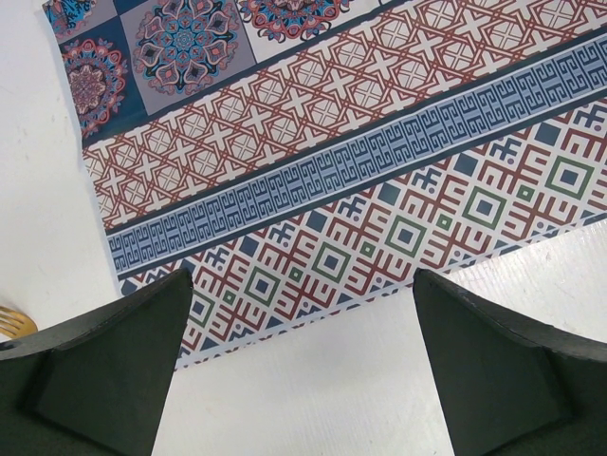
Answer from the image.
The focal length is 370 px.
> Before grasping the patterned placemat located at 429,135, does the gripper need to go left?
No.
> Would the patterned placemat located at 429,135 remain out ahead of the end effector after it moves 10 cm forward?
Yes.
